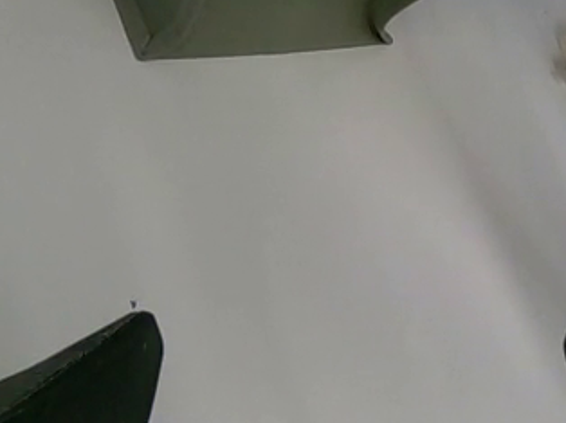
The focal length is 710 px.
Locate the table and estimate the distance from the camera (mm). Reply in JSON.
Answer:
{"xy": [361, 330], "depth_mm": 441}

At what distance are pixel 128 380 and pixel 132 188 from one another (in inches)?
11.37

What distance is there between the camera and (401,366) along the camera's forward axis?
44.3 cm

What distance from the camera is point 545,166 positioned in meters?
0.598

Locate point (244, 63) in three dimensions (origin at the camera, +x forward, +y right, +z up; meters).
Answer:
(0.491, -0.025, 0.100)

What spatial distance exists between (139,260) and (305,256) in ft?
0.341

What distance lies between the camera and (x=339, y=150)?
49.6 cm

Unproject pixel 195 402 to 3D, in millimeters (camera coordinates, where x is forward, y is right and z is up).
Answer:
(376, -45, -101)

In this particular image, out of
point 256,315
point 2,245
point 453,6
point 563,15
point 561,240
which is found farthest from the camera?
point 563,15

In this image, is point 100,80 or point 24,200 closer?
point 24,200

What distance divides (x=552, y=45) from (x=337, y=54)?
0.275 metres

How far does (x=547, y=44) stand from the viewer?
67.9 cm

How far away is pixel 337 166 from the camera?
49.0 cm

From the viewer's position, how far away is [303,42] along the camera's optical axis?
51.6 cm

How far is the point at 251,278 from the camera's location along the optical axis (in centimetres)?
42.2

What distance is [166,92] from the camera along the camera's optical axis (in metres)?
0.452

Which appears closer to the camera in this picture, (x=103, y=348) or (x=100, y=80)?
(x=103, y=348)

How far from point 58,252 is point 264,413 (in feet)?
0.454
